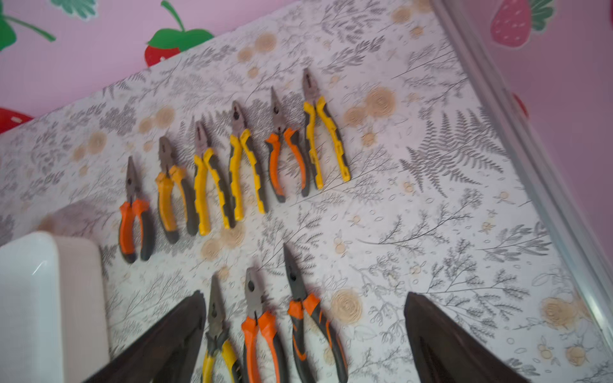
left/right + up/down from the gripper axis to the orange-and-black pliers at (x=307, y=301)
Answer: Move 5 millimeters right and 149 millimeters down.
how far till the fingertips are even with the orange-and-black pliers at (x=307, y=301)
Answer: Still 118 millimeters.
